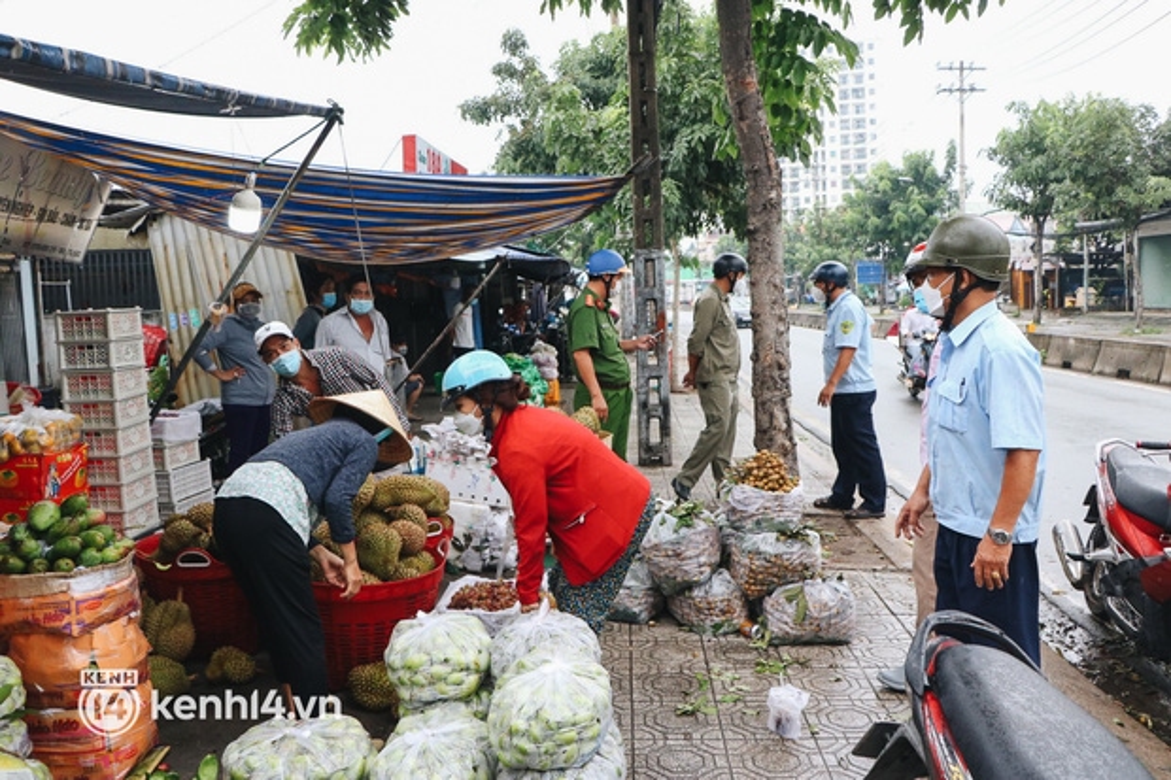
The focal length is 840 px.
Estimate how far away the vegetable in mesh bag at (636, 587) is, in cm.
472.3
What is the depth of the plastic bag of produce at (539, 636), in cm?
297.9
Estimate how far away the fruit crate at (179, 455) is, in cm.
636.3
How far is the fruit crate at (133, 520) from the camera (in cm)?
549.2
